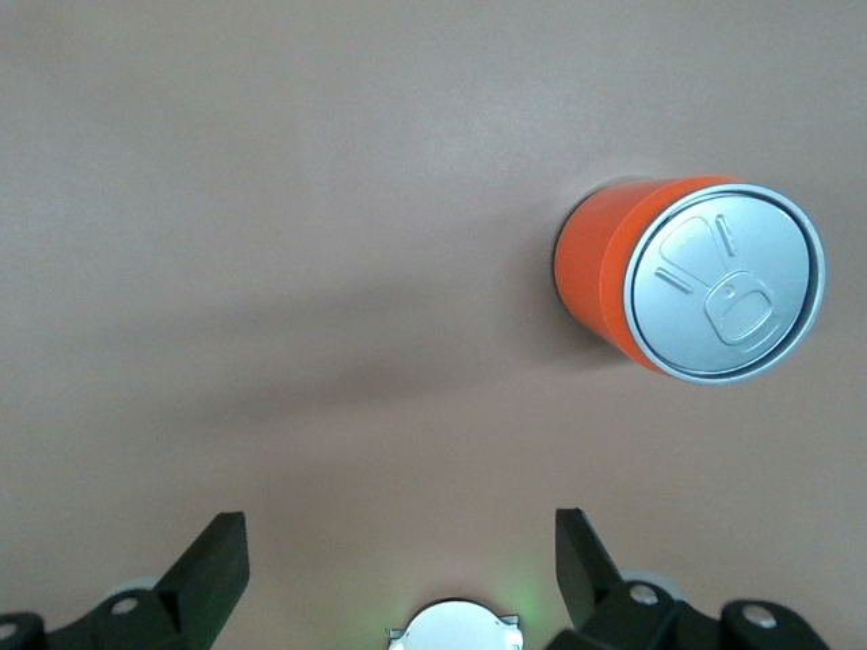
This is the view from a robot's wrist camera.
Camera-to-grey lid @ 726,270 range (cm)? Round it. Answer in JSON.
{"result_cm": 42}
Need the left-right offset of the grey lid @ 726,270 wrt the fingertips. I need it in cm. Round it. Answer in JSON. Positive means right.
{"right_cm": 25}
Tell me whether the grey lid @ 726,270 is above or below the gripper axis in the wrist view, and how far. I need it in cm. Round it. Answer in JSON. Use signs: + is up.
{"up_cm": 8}
